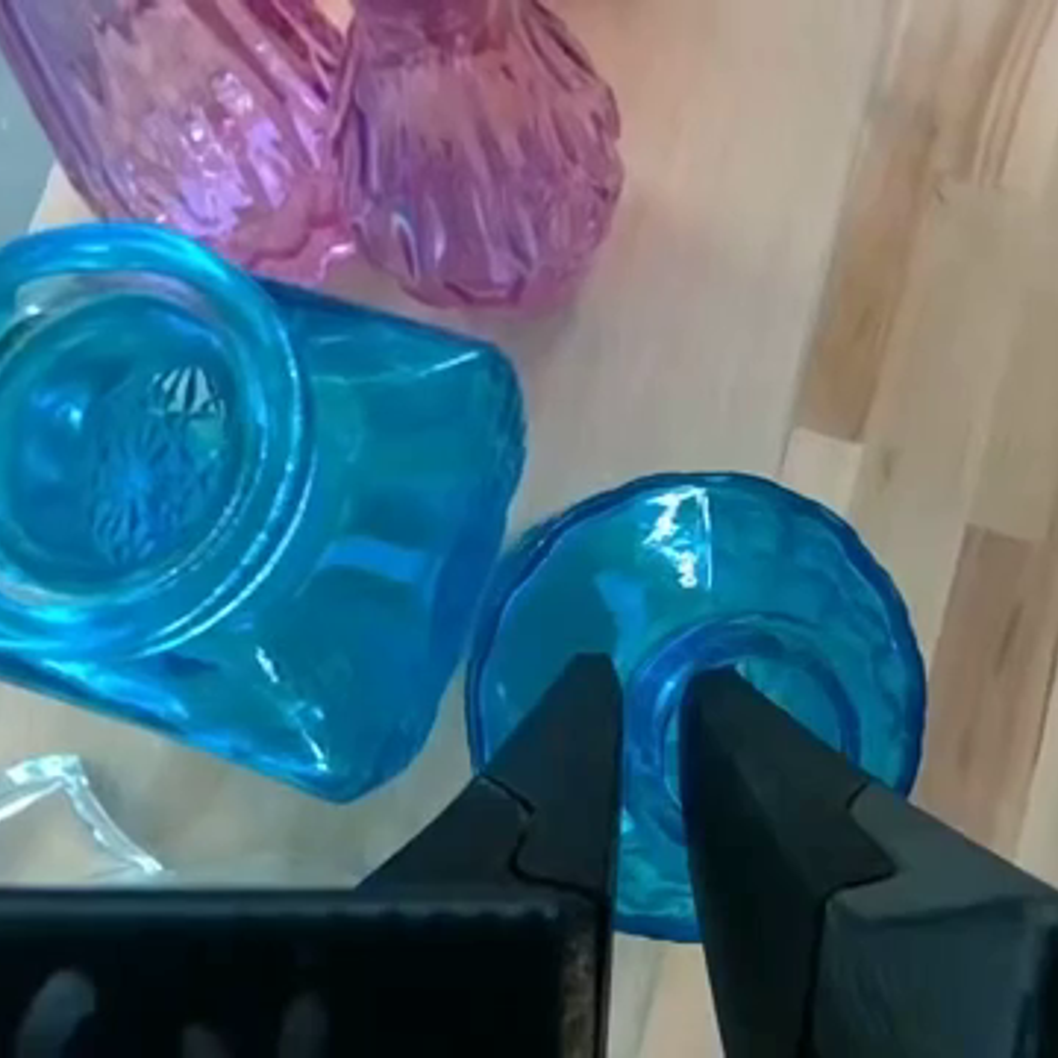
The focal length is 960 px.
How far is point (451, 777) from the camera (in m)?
0.211
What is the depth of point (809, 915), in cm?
6.0
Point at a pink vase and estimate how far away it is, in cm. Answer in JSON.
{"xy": [477, 133], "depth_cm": 16.5}
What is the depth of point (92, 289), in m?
0.120
